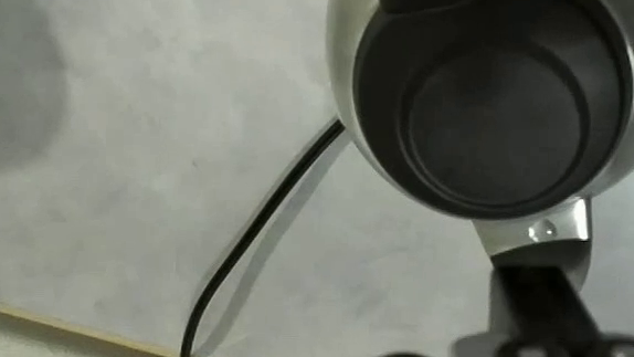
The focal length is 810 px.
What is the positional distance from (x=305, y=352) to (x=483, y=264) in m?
0.148

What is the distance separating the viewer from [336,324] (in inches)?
21.63

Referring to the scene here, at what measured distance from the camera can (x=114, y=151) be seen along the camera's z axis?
0.560 meters

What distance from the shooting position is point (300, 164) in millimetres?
514

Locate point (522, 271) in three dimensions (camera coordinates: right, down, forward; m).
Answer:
(0.042, 0.019, 0.160)

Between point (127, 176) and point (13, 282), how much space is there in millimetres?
146

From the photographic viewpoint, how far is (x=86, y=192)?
1.899 ft

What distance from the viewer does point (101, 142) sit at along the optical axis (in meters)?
0.560

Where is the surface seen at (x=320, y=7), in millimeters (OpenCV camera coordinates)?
(3, -98, 475)

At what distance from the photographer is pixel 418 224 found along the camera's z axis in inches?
19.79

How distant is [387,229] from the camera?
512mm

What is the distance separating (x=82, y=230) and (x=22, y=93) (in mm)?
101

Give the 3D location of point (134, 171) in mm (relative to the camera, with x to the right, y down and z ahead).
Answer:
(-122, -4, 560)

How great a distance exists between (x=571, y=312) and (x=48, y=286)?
1.787 ft

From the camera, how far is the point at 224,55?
0.507 meters

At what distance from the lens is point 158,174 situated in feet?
1.818
